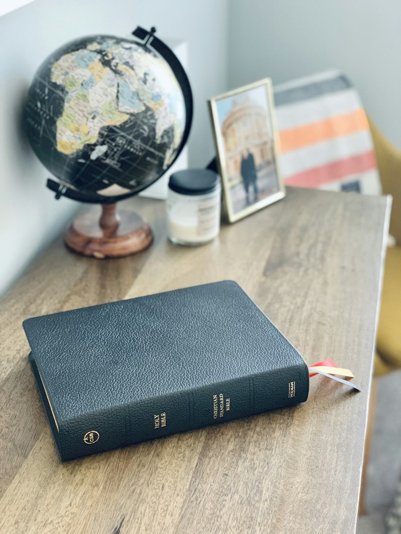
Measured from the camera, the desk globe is 99.5 centimeters away.
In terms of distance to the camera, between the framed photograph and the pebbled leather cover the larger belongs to the framed photograph.
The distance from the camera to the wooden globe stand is 114.0 centimeters.
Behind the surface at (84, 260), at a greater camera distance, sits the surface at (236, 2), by 72.1 centimeters.
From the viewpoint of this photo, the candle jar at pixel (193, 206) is 113.5 centimeters away.
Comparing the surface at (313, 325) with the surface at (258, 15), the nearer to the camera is the surface at (313, 325).
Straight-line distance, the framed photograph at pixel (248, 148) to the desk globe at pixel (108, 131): 30.9 centimeters.
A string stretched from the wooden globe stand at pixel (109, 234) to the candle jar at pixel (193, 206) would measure 11.8 centimeters.
